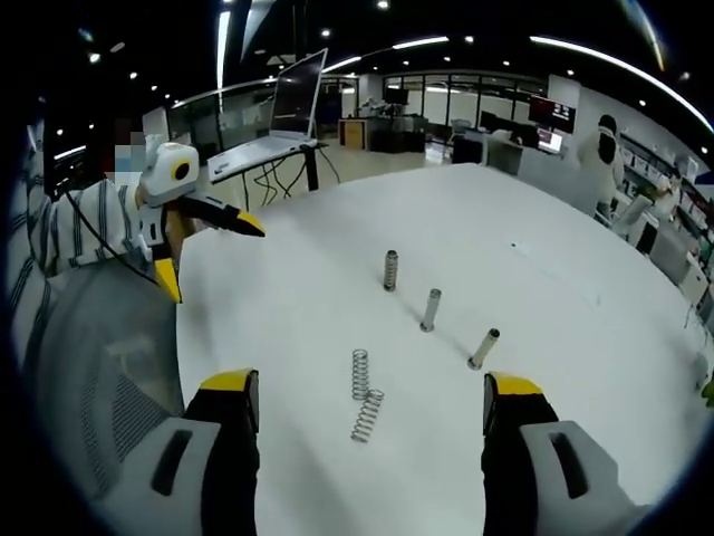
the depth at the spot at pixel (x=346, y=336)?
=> About 26.2cm
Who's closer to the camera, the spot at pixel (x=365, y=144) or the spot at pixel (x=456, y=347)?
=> The spot at pixel (x=456, y=347)
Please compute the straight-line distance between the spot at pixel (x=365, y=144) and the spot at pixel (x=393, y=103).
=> About 117.0cm
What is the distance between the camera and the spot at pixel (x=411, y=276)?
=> About 34.2cm
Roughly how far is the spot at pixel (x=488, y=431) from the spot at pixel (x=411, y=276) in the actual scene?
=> About 27.6cm
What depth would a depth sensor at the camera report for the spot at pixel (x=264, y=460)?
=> About 14.8cm
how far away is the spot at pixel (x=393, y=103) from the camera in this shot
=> About 412.4cm
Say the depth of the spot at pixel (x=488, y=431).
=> About 7.3cm
